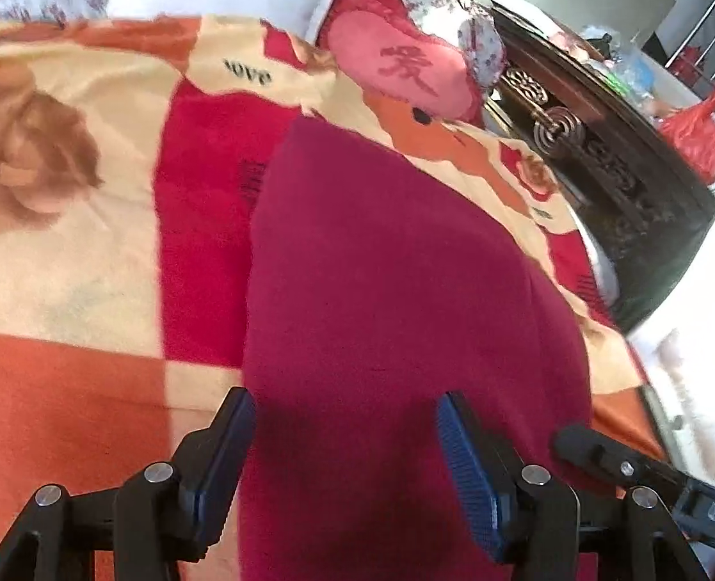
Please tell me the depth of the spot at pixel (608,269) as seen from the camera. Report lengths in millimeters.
753mm.
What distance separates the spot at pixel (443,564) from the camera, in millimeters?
108mm.
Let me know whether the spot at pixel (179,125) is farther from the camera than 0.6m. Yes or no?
No.
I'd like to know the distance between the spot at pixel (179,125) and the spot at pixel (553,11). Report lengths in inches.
64.7in.
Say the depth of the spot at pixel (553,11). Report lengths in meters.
1.159m.
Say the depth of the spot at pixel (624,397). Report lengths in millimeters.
362mm.
